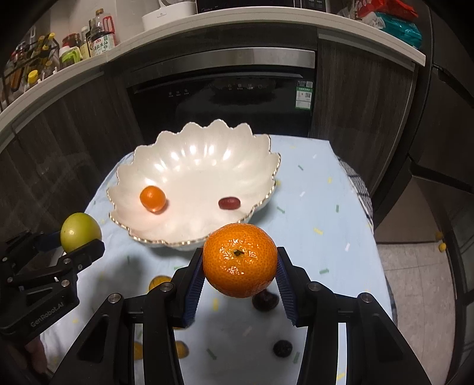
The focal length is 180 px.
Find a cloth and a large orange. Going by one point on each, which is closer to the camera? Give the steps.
Cloth: at (315, 215), depth: about 26.4 cm
Large orange: at (239, 254), depth: about 9.3 cm
Depths: 9.3 < 26.4
Closer to the camera: large orange
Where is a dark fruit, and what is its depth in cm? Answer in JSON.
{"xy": [282, 349], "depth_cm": 14.3}
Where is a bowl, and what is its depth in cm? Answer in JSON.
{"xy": [198, 165], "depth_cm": 35.9}
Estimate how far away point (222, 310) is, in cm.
18.9
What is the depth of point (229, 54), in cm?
35.0
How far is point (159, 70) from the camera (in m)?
0.39
